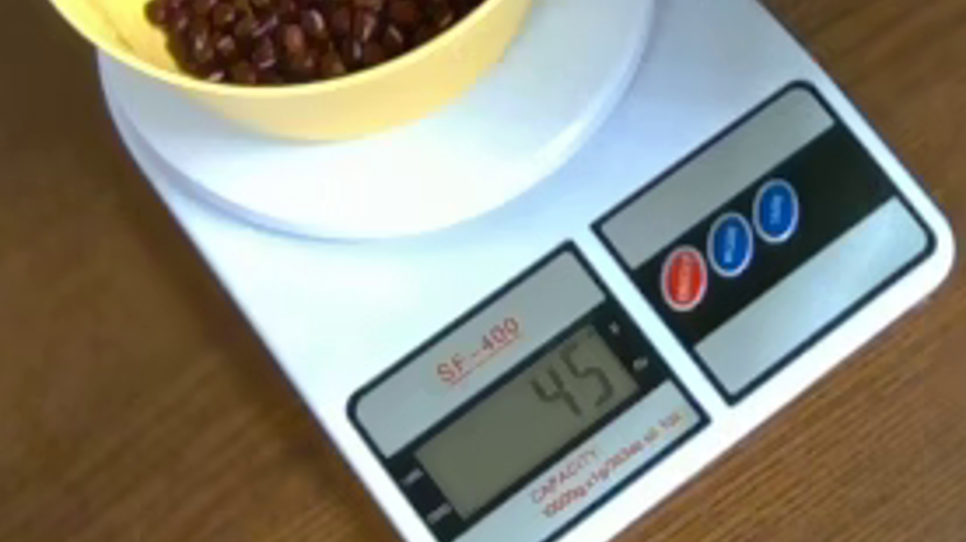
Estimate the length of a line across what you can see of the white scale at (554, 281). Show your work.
Physical size ≈ 15.2 cm
Opposite edges: (276, 360), (762, 4)
Apparent size = √((762 − 276)² + (360 − 4)²) = 602 px
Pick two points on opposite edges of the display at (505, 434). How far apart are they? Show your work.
Physical size ≈ 5.1 cm
Opposite edges: (438, 483), (614, 356)
Apparent size = √((614 − 438)² + (483 − 356)²) = 217 px
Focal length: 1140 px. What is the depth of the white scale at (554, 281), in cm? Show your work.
Distance = focal length × physical size / apparent size = 1140 × 15.2 / 602 = 28.8 cm
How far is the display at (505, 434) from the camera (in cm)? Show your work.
Distance = focal length × physical size / apparent size = 1140 × 5.1 / 217 = 26.8 cm
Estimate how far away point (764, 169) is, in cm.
28.4
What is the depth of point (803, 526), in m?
0.279
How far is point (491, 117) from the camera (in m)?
0.271
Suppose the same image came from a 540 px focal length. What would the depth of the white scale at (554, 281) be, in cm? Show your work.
Distance = focal length × physical size / apparent size = 540 × 15.2 / 602 = 13.6 cm
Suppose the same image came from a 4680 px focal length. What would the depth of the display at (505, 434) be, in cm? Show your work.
Distance = focal length × physical size / apparent size = 4680 × 5.1 / 217 = 110.0 cm
